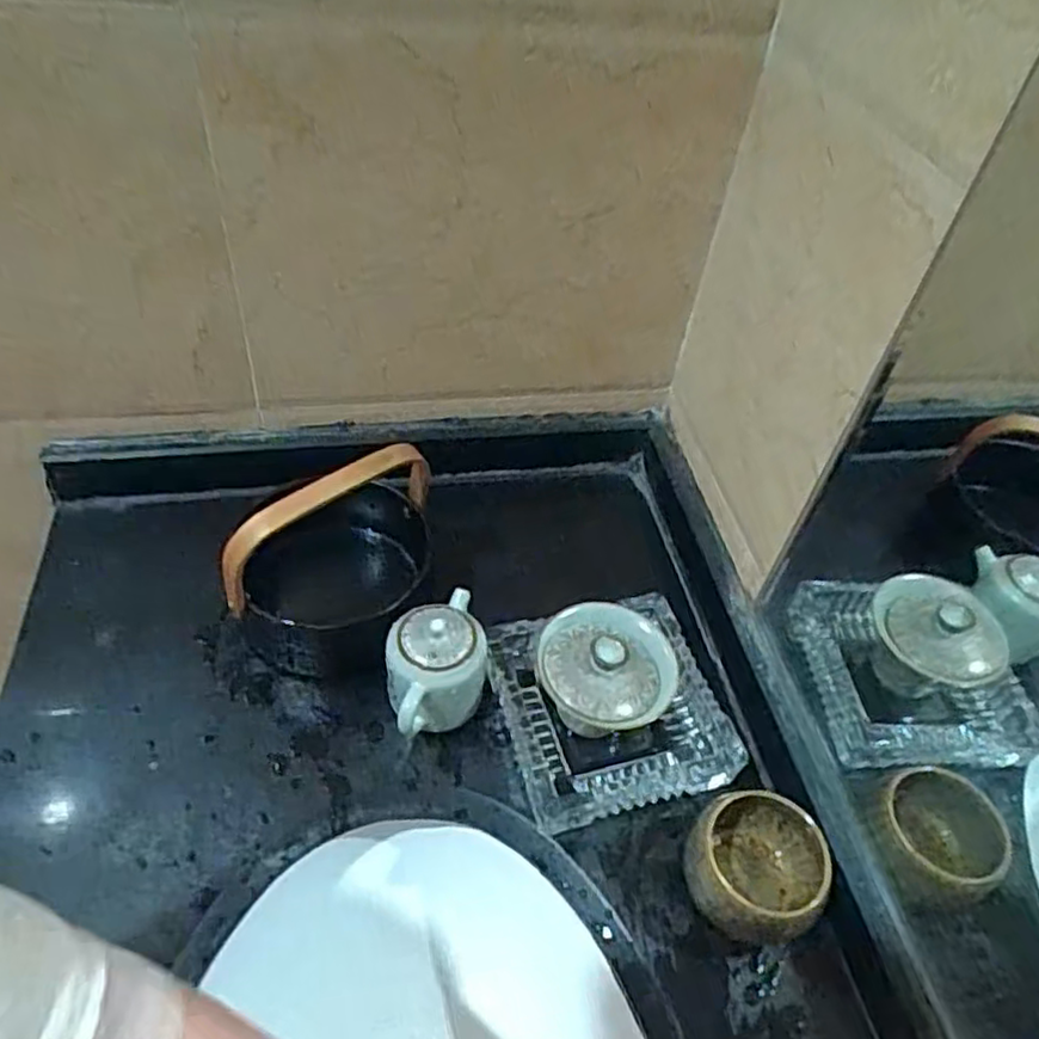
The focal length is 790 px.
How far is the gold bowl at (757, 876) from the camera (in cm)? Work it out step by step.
Edge pixels: (757, 789), (757, 944)
True span: about 9.9 cm
Span in pixels = 944 - 789 = 155 px
Distance = focal length * true span / span in pixels = 790 * 9.9 / 155 = 50.5 cm
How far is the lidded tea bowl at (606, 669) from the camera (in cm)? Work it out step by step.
Edge pixels: (534, 668), (679, 668)
True span: about 10.5 cm
Span in pixels = 679 - 534 = 145 px
Distance = focal length * true span / span in pixels = 790 * 10.5 / 145 = 57.2 cm
